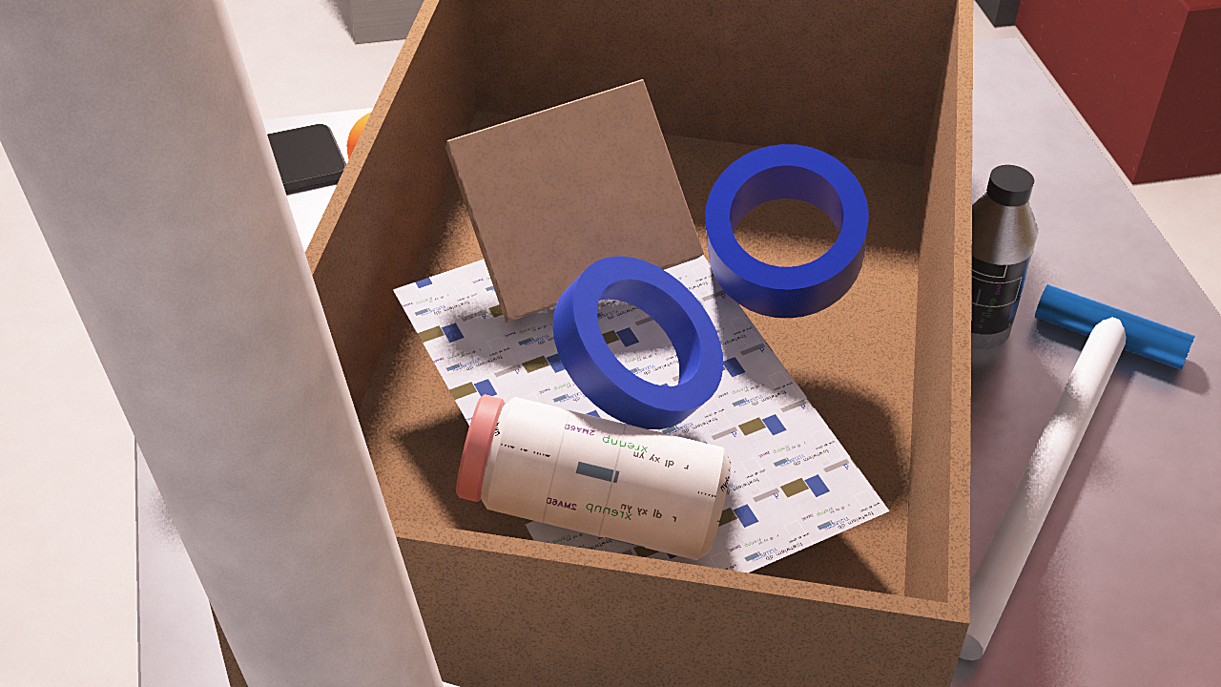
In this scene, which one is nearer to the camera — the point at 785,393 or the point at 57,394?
the point at 785,393

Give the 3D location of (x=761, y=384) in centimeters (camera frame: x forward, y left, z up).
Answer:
(104.6, -10.0, -2.7)

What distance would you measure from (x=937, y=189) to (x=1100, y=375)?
0.577 ft

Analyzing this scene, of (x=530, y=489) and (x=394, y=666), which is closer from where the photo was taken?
(x=394, y=666)

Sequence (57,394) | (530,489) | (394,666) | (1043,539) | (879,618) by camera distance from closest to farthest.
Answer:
(394,666) → (879,618) → (530,489) → (1043,539) → (57,394)

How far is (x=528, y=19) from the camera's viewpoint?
1275 millimetres

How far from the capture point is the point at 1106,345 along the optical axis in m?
1.127

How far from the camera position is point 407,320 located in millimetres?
1159

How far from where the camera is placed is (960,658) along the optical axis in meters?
0.962

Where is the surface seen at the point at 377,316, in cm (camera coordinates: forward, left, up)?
(110.8, 16.4, 1.9)

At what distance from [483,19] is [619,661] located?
24.62 inches

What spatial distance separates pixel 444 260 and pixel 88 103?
0.785 m

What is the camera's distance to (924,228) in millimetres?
1207

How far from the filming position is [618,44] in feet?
4.190

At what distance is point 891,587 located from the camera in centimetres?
99.5

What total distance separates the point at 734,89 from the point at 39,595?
1.306 metres

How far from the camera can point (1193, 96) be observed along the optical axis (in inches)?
105.82
